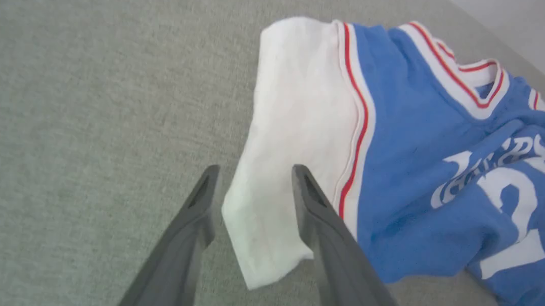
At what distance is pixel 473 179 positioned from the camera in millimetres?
189

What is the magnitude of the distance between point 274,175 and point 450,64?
19.4 centimetres

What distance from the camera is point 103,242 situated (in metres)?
0.116

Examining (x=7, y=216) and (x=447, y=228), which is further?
(x=447, y=228)

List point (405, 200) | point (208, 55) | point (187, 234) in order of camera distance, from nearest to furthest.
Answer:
point (187, 234)
point (208, 55)
point (405, 200)

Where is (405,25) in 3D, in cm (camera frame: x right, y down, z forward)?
(11.3, -10.8, 20.6)

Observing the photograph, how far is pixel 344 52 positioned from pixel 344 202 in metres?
0.103

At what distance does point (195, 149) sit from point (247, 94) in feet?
0.151

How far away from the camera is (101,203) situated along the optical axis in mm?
117

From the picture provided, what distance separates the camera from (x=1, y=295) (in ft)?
0.333

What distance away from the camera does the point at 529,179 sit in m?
0.193

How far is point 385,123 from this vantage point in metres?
0.178

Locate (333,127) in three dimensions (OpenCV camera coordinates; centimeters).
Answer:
(3.9, -1.6, 16.1)

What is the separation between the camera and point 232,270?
13.4 cm

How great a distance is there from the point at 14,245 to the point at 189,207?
0.301 ft

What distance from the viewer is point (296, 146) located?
0.149m

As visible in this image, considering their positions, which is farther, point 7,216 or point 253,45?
point 253,45

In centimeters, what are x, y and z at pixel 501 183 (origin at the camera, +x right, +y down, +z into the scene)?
(17.1, 2.3, 18.7)

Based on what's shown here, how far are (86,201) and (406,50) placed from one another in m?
0.239

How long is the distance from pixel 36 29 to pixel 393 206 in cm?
22.6

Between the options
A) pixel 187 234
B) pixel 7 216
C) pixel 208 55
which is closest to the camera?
pixel 187 234

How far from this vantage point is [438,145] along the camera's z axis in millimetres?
193

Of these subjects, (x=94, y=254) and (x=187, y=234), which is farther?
(x=94, y=254)
